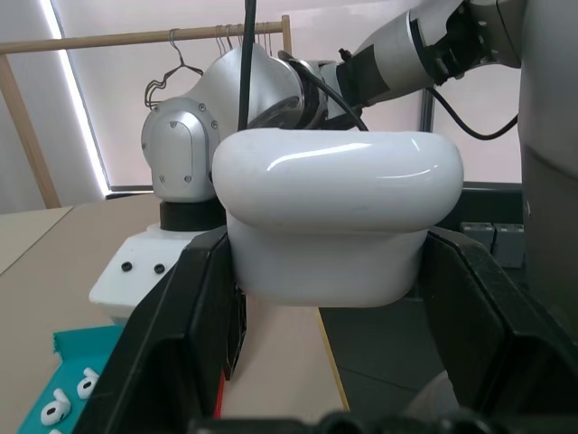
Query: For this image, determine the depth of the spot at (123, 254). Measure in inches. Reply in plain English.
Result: The distance between the camera and the spot at (123, 254) comes out to 9.2 inches.
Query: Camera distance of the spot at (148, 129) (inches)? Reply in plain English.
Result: The distance between the camera and the spot at (148, 129) comes out to 9.3 inches.
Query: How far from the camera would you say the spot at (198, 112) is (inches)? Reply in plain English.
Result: The spot at (198, 112) has a depth from the camera of 9.2 inches.
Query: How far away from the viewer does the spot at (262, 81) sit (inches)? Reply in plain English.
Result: From where the picture was taken, the spot at (262, 81) is about 9.5 inches away.
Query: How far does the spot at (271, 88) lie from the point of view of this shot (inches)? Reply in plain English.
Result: By my estimate, the spot at (271, 88) is 9.7 inches from the camera.
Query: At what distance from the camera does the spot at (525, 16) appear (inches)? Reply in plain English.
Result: The camera sees the spot at (525, 16) at a depth of 8.9 inches.
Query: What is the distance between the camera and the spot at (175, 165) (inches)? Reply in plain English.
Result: The depth at the spot at (175, 165) is 9.2 inches.
